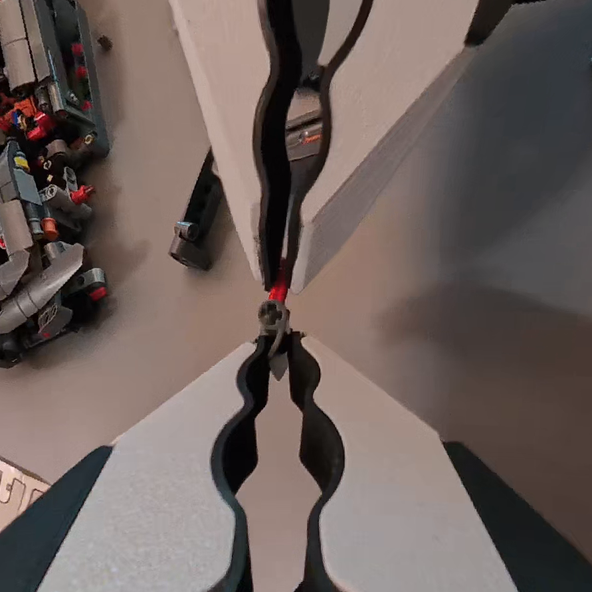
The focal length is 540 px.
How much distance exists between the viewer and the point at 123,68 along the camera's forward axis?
0.321m

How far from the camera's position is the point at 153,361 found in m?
0.256

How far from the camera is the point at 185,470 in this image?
3.31 inches

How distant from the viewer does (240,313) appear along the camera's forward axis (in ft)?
0.796

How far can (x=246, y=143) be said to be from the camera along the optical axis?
12.3 cm

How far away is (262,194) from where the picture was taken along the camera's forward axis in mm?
126

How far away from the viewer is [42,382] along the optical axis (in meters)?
0.284

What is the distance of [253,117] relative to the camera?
121 millimetres

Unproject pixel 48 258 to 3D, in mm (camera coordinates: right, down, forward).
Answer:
(-120, -15, 260)

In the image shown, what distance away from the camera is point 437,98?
4.45 inches
